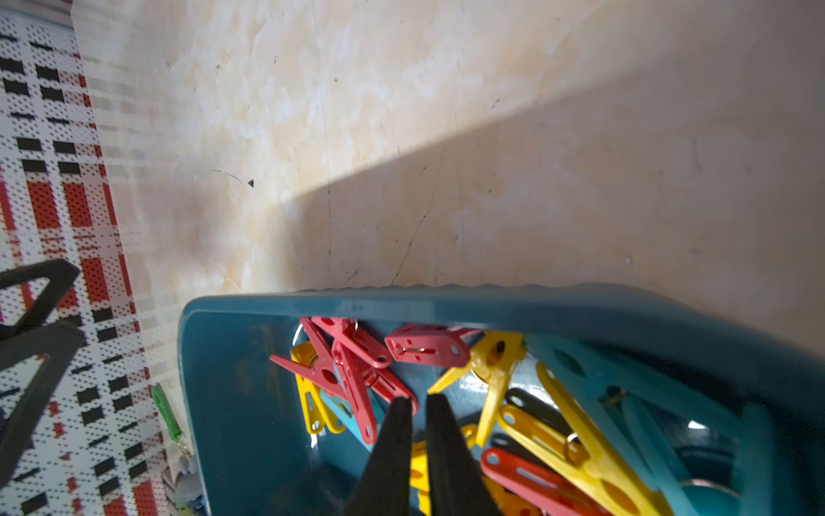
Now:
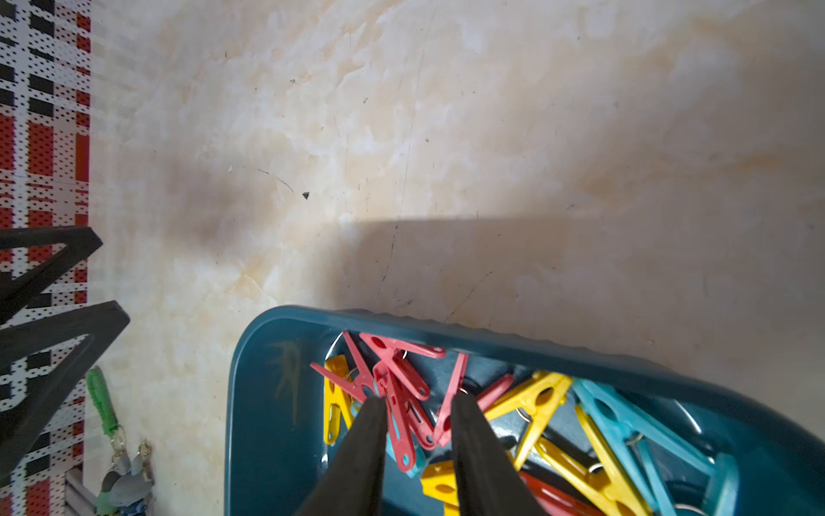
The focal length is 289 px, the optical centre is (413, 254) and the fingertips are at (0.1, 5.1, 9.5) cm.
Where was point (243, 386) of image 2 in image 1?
[196, 388]
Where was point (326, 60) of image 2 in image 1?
[236, 30]
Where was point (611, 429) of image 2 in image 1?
[581, 388]
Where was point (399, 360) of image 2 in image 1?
[351, 334]
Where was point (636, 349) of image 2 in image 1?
[609, 273]
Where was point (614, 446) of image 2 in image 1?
[587, 409]
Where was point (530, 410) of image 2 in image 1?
[482, 373]
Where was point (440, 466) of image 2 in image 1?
[412, 447]
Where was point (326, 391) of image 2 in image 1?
[298, 380]
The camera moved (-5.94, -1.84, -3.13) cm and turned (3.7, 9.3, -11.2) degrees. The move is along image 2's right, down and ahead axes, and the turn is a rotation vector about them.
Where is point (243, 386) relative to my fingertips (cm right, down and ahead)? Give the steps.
Match in image 1: (196, 388)
Lens distortion: small
With the camera's turn undone = (196, 388) rotated by (-3.7, -9.3, 11.2) degrees = (72, 377)
Shift in x = 72 - 243 = -171 px
Pixels from centre = 72 - 413 = -341 px
Depth = (focal length * move right - pixels from centre * move ahead) / shift = (289 * (-5.94) - (-341) * (-3.13)) / (-171) = (-1716.66 - 1067.33) / (-171) = -2783.99 / (-171) = 16.3 cm
Right of the camera ~ -9.6 cm
Down from the camera ~ 6.9 cm
Offset = (right, down, depth) - fingertips = (-9.6, 6.9, 16.3) - (0.1, 5.1, 9.5) = (-9.7, 1.8, 6.8) cm
Between the fingers? no
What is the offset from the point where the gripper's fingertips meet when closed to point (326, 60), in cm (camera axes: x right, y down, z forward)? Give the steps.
Match in image 1: (236, 30)
Lens distortion: small
With the camera's turn undone = (236, 30) rotated by (-3.7, -9.3, 11.2) degrees = (227, 1)
Shift in x = 227 - 326 = -99 px
Pixels from centre = 227 - 413 = -186 px
Depth = (focal length * move right - pixels from centre * move ahead) / shift = (289 * (-5.94) - (-186) * (-3.13)) / (-99) = (-1716.66 - 582.18) / (-99) = -2298.84 / (-99) = 23.2 cm
Right of the camera ~ -7.0 cm
Down from the camera ~ -14.5 cm
Offset = (right, down, depth) - fingertips = (-7.0, -14.5, 23.2) - (0.1, 5.1, 9.5) = (-7.1, -19.6, 13.7) cm
Between the fingers? no
